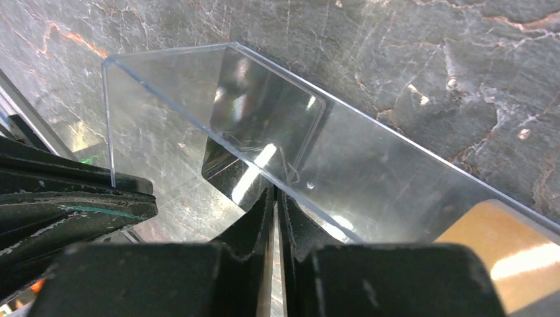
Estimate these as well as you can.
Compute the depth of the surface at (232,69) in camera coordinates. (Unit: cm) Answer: 14.5 cm
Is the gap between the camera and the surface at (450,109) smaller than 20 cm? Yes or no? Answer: yes
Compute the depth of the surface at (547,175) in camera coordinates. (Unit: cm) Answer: 9.1 cm
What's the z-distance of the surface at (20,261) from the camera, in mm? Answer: 115 mm
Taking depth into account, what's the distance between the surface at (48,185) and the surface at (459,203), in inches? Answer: 6.1 in
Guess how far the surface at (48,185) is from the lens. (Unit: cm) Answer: 10.4 cm
